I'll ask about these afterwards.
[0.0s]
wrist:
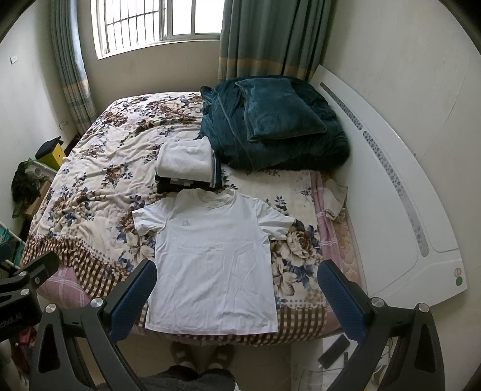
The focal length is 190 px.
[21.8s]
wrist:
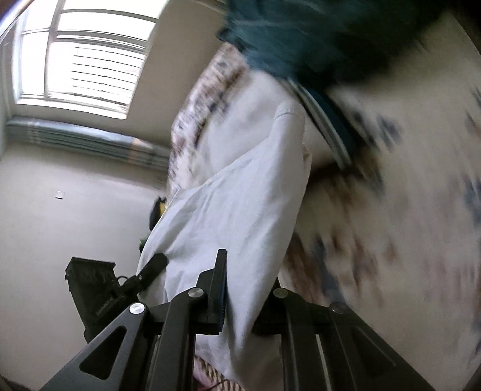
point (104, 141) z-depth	153 cm
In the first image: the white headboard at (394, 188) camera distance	53 cm
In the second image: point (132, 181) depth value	200 cm
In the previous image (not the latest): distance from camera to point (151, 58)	123 cm
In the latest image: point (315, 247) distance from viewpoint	35 cm
